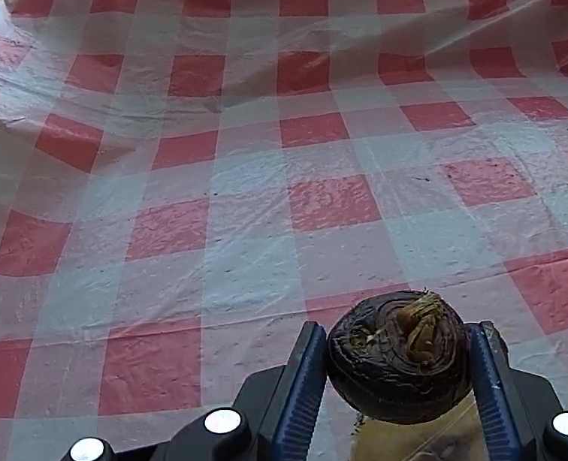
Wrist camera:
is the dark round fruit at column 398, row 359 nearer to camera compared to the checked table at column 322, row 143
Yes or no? Yes.
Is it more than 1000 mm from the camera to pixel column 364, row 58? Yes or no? No.
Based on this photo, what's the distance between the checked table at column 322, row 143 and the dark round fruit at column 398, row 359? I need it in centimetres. About 28.0 cm.
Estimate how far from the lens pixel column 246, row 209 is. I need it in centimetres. About 31.2 cm.
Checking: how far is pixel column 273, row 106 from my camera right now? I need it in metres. About 0.440 m.
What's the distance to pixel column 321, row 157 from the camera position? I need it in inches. About 13.9 in.
